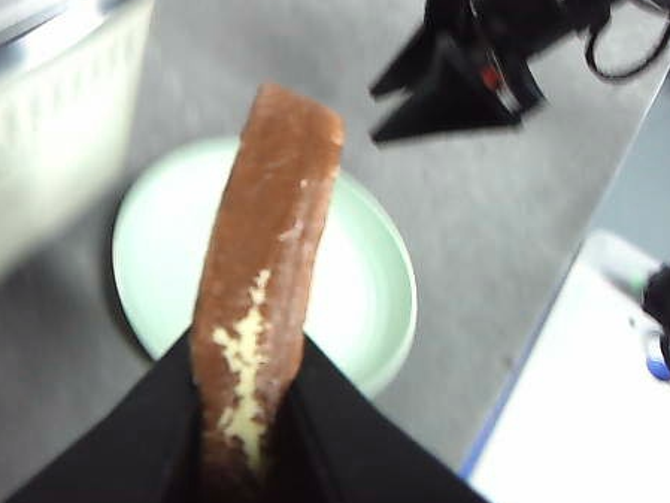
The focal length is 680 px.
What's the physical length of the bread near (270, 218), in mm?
56 mm
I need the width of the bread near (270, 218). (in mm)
14 mm
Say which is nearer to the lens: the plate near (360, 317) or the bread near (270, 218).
The bread
